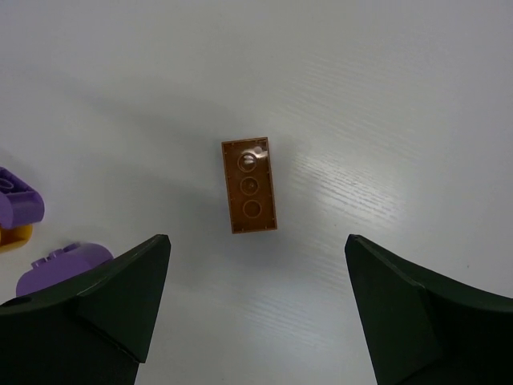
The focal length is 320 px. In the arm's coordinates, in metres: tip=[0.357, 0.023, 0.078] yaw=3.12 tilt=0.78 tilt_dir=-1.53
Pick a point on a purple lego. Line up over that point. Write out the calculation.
Purple lego: at (66, 262)
Where the gripper would land: (263, 219)
Error right in the picture ≈ -0.141 m
Error up in the picture ≈ -0.032 m
Picture right, in the arm's axes = (cos(yaw), sin(yaw)) = (cos(3.12), sin(3.12)) = (-1.000, 0.022)
Picture up, in the arm's axes = (-sin(yaw), cos(yaw)) = (-0.022, -1.000)
Move = error right × picture right + error up × picture up = -0.141 × (-1.000, 0.022) + (-0.032) × (-0.022, -1.000) = (0.142, 0.029) m
New position = tip + move = (0.357, 0.023) + (0.142, 0.029) = (0.499, 0.052) m
Distance to move = √(0.142² + 0.029²) = 0.145 m
Lined up before the move (within 0.02 m)? 0.145 ≥ 0.02, so no
